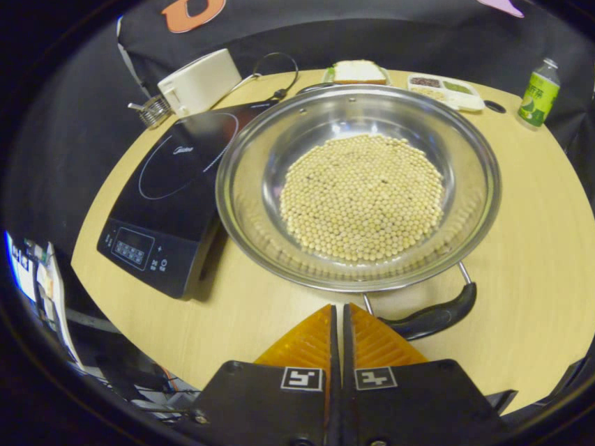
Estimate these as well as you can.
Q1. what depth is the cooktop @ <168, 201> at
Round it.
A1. about 26 cm

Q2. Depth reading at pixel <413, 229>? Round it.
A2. about 19 cm

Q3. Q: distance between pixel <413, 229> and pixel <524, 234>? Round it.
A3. about 15 cm

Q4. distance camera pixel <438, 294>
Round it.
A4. about 17 cm

